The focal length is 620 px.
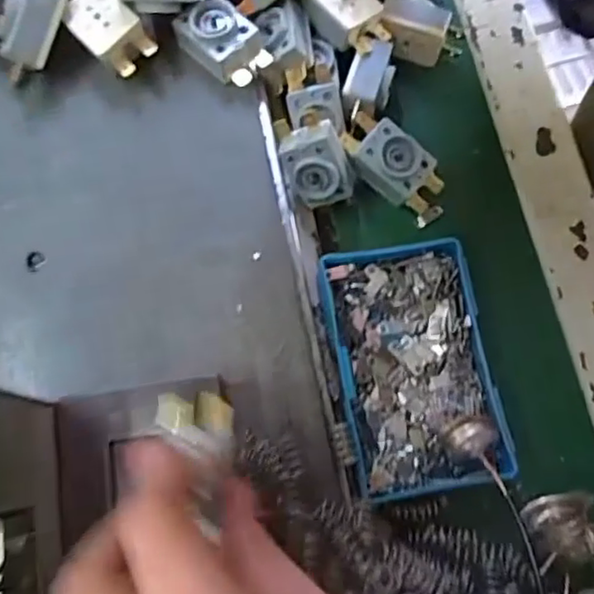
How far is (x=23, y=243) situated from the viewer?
0.978 feet

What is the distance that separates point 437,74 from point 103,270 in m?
0.21

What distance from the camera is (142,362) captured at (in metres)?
0.28

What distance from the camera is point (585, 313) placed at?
0.31 metres

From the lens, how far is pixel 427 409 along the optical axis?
0.29m

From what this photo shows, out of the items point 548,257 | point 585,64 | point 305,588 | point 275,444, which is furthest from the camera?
point 585,64

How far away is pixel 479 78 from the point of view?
0.35 m

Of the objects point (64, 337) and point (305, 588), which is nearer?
point (305, 588)

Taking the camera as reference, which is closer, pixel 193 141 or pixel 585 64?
pixel 193 141

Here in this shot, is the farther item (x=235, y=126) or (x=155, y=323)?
(x=235, y=126)

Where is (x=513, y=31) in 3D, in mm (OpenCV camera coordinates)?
(125, -154, 357)

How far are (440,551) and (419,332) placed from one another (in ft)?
0.33

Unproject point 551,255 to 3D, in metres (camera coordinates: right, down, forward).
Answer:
(0.133, -0.022, 0.322)

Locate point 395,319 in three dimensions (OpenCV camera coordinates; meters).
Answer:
(0.049, 0.011, 0.308)

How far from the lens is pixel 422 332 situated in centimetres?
30.6

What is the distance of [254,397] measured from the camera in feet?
0.89

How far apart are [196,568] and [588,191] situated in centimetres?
28.0

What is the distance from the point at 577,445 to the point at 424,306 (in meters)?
0.10

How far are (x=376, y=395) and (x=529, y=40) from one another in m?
0.23

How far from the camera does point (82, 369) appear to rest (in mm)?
280

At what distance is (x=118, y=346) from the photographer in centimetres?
28.3

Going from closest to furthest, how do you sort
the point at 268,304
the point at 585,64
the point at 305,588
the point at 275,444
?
the point at 305,588 < the point at 275,444 < the point at 268,304 < the point at 585,64

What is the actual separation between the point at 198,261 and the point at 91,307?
5.4cm
